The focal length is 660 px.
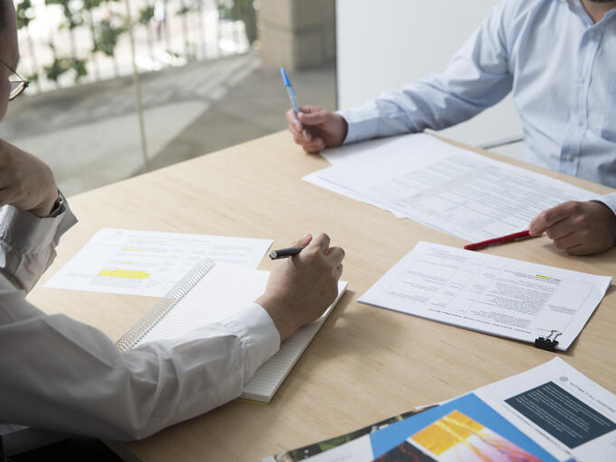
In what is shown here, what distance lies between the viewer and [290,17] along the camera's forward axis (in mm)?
4155

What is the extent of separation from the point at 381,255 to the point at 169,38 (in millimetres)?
2991

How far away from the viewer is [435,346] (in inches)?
41.1

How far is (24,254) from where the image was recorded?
1217 millimetres

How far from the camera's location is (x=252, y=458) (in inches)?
33.4

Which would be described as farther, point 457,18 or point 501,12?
point 457,18

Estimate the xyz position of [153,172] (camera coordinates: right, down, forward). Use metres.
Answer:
(-0.40, -0.15, 1.73)

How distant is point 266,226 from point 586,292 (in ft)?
2.16

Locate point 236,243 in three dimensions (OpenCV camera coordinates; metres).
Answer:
(-0.15, 0.03, 1.36)

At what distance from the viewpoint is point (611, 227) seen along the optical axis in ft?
4.28

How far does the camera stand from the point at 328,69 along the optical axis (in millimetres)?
4311

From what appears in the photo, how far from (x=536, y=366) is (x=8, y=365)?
0.73 metres

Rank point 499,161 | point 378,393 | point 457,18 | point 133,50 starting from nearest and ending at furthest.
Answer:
point 378,393
point 499,161
point 457,18
point 133,50

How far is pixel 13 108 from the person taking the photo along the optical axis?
3.67 m

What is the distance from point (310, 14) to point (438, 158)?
2.78m

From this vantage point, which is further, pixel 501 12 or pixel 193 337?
pixel 501 12

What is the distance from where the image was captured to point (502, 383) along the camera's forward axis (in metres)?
0.95

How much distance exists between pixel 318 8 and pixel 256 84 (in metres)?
0.63

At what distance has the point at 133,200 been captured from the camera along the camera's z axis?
1.58 metres

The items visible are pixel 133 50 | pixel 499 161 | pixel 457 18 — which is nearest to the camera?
pixel 499 161

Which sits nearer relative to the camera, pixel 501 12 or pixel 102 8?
pixel 501 12

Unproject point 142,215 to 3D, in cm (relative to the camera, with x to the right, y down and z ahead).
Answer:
(-38, -4, 151)

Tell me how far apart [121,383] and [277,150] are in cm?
110
